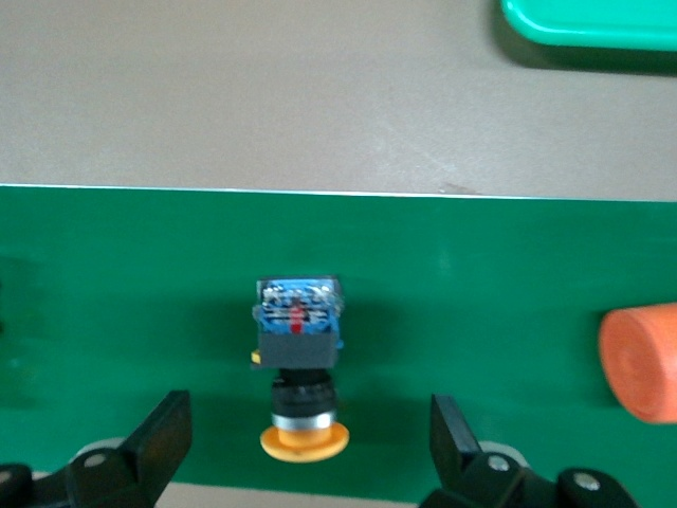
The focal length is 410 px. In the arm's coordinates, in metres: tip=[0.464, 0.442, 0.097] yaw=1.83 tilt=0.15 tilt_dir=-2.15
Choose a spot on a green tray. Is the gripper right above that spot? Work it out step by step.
Green tray: pixel (478, 296)
Going straight down, the gripper lands at: (315, 402)
Error right in the picture ~ 0.074 m
Error up in the picture ~ 0.039 m
Picture right, in the arm's axes = (cos(yaw), sin(yaw)) = (cos(1.83), sin(1.83)) = (-0.256, 0.967)
Picture up, in the arm's axes = (-sin(yaw), cos(yaw)) = (-0.967, -0.256)
Move = error right * picture right + error up * picture up = 0.074 * (-0.256, 0.967) + 0.039 * (-0.967, -0.256) = (-0.057, 0.062) m
New position = tip + move = (0.464, 0.442) + (-0.057, 0.062) = (0.407, 0.504) m
Length of the move = sqrt((-0.057)**2 + 0.062**2) = 0.084 m
Lined up (within 0.02 m)? 0.084 >= 0.02, so no
